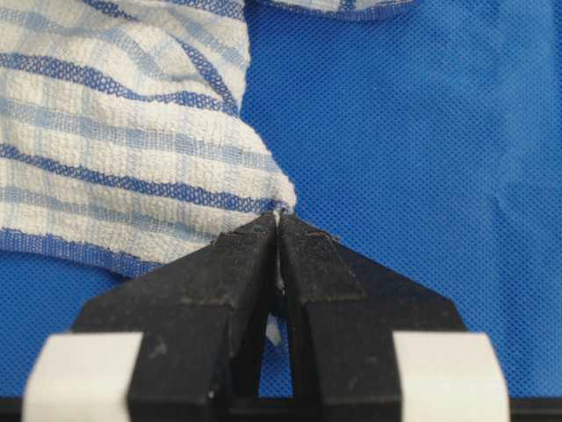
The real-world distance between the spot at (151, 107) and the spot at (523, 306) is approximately 12.0 cm.
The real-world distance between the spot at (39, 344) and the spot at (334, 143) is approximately 10.4 cm.
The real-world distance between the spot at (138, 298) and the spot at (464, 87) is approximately 13.0 cm.
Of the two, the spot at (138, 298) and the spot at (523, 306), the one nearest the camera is the spot at (138, 298).
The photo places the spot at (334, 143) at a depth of 17.0 cm.
